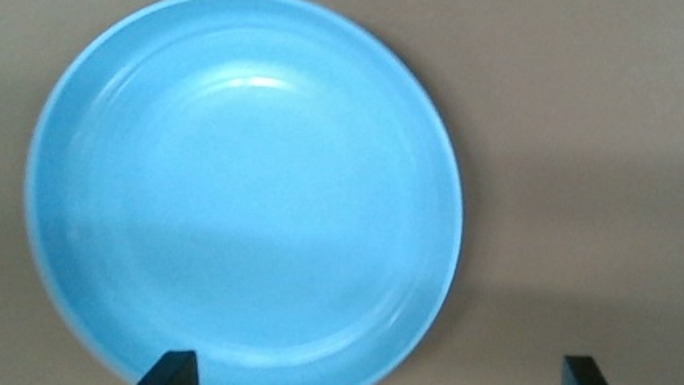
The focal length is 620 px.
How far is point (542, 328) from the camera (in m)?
0.306
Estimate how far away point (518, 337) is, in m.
0.307
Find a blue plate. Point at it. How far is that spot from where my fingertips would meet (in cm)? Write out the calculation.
Where the fingertips would meet: pixel (385, 369), depth: about 16.4 cm
Blue plate: pixel (243, 186), depth: about 29.3 cm
Ahead = object depth - fingertip depth = 29.3 - 16.4 = 12.9 cm
Right of the fingertips: about -7.6 cm
Down from the fingertips: about -4.0 cm
Straight-line distance = sqrt(ahead^2 + right^2 + down^2) = sqrt(12.9^2 + (-7.6)^2 + (-4.0)^2) = 15.5 cm
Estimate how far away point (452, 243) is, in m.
0.283
